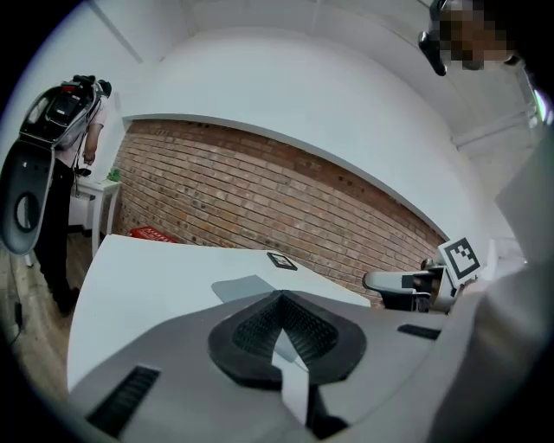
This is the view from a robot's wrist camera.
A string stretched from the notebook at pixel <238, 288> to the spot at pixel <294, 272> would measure 31.4 cm.
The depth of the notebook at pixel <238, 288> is 30.5 cm.
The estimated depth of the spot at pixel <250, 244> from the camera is 83.4 cm.
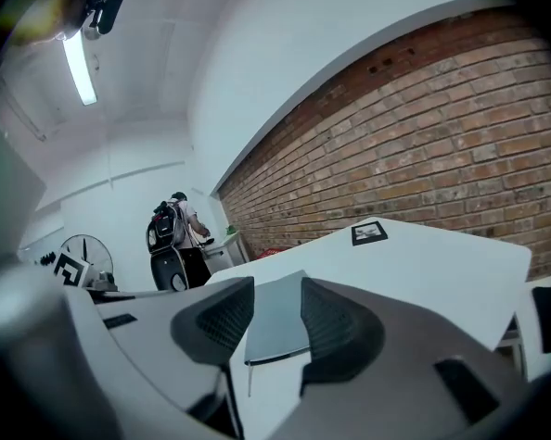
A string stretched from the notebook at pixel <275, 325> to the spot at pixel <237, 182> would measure 150.6 cm.
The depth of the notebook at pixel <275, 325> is 23.4 cm.
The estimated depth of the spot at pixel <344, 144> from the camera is 56.7 cm.
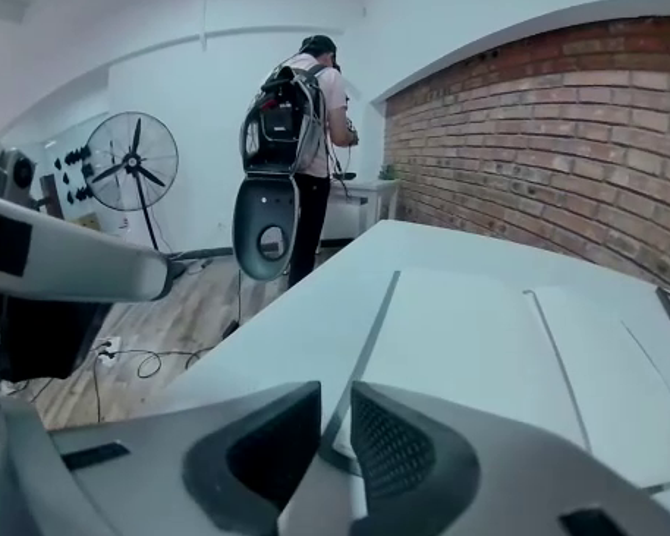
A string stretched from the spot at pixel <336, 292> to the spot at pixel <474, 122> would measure 114.7 cm.
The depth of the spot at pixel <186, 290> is 155.4 cm.
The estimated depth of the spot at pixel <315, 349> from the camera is 15.8 cm.
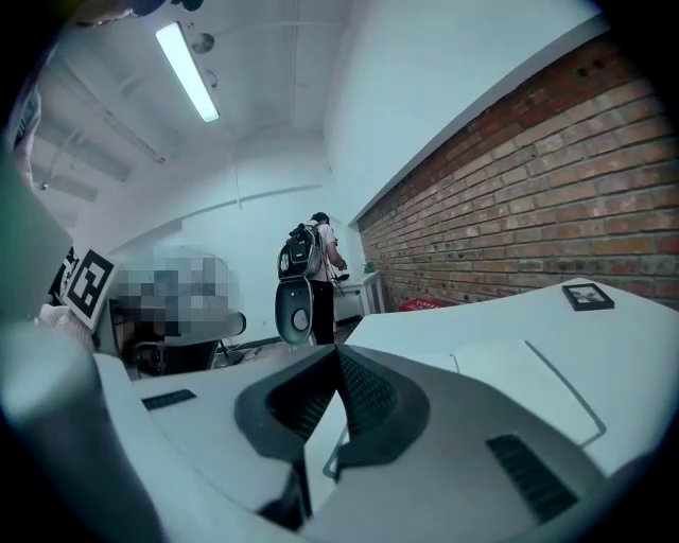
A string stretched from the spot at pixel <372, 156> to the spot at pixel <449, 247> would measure 90.5 cm.
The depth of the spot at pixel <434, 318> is 39.5 cm.
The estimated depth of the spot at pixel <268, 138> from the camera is 203.2 cm.
